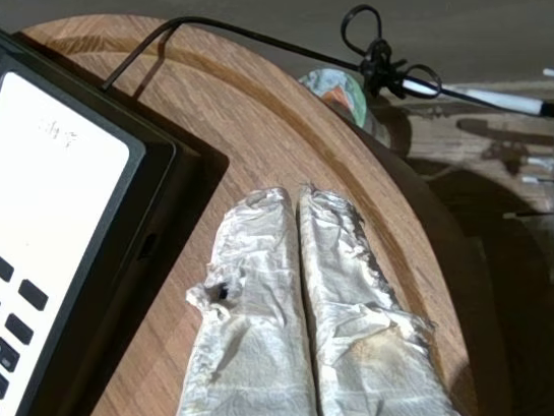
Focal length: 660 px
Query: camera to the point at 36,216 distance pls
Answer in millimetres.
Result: 264 millimetres
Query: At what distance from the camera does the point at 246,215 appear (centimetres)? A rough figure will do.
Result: 11 centimetres
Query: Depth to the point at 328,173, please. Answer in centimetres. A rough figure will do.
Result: 27 centimetres
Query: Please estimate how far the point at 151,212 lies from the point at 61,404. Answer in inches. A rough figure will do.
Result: 4 inches
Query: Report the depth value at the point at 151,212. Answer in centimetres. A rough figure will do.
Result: 26 centimetres
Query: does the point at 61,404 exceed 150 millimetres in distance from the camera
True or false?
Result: True
